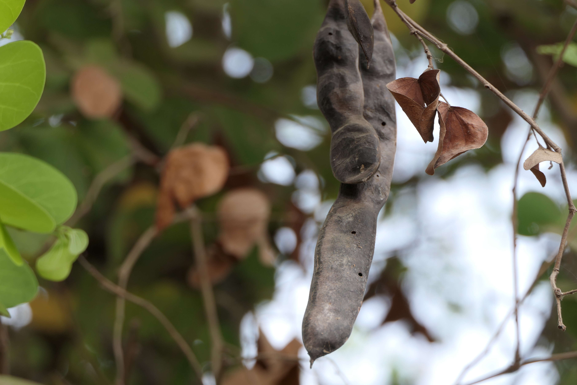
<question>Planning a pinch grasp on the thin branch at (206, 291): how wide is it?</question>
<answer>About 6 mm, judging by the image.</answer>
<question>Can you estimate how wide the dried leaflet at (189, 178) actually is?</question>
<answer>It measures about 30 mm.</answer>
<question>Kindly provide the distance between the dried leaflet at (189, 178) and the thin branch at (206, 291).</question>
<answer>Straight line: 65 mm.</answer>
